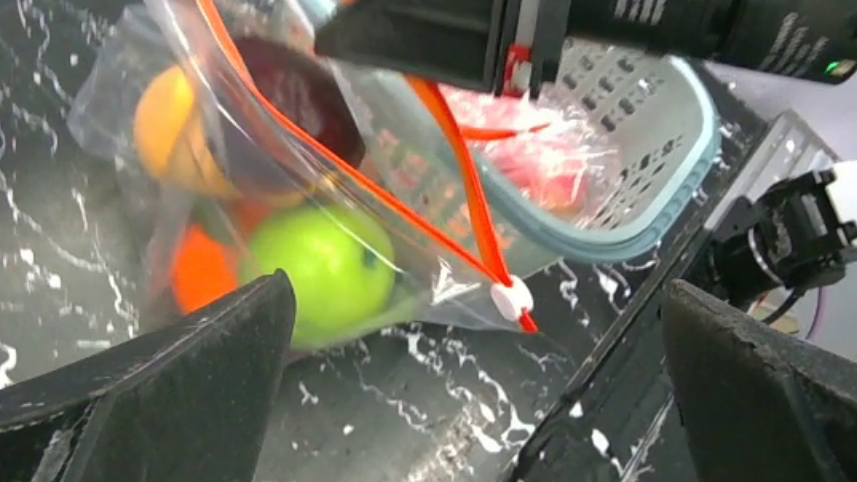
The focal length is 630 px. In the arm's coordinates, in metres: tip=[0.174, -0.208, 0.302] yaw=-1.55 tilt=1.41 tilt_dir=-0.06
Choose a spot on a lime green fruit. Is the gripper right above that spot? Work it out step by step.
Lime green fruit: pixel (334, 251)
Going straight down, the gripper lands at: (268, 451)
Offset right in the picture ≈ -0.003 m
Offset up in the picture ≈ 0.073 m
Picture right, in the arm's axes = (cos(yaw), sin(yaw)) = (cos(-1.55), sin(-1.55)) = (0.021, -1.000)
Picture up, in the arm's axes = (-sin(yaw), cos(yaw)) = (1.000, 0.021)
Move = offset right × picture right + offset up × picture up = -0.003 × (0.021, -1.000) + 0.073 × (1.000, 0.021) = (0.073, 0.005) m
Goal = tip + move = (0.174, -0.208) + (0.073, 0.005) = (0.247, -0.203) m
Distance to move = √(0.073² + 0.005²) = 0.073 m
Lined up (within 0.02 m)? 0.073 ≥ 0.02, so no
